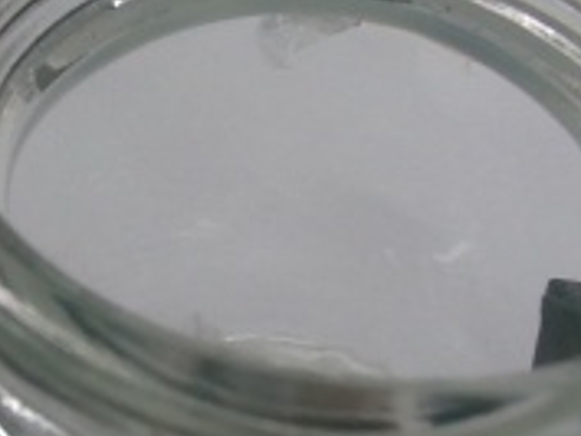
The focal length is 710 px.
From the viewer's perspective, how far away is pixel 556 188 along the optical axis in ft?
0.929

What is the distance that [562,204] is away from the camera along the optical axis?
10.98 inches

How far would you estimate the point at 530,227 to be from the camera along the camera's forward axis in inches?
10.58

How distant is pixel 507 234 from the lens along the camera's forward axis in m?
0.265

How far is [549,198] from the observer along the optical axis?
27.9 cm

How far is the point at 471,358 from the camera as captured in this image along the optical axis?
22.7 cm
